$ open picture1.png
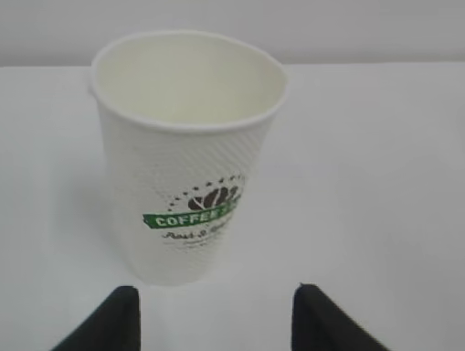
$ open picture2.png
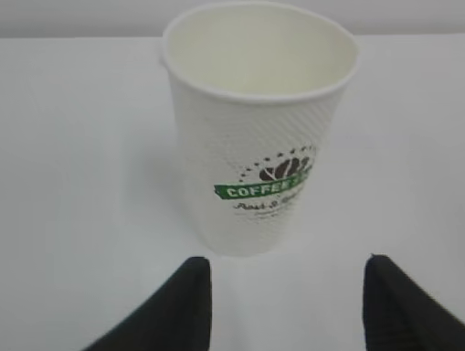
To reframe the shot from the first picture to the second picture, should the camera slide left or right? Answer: left
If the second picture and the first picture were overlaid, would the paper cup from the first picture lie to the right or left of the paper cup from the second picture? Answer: left
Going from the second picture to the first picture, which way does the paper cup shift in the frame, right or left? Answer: left
